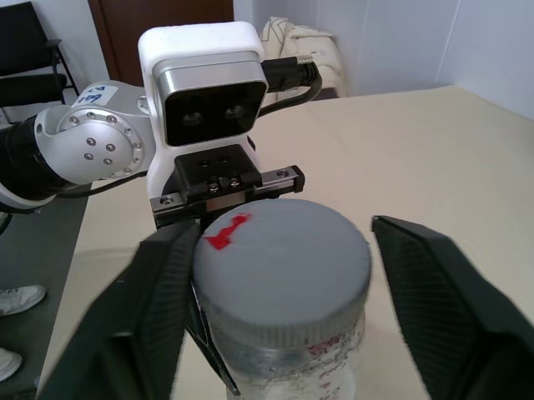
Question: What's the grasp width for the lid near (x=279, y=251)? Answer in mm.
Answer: 45

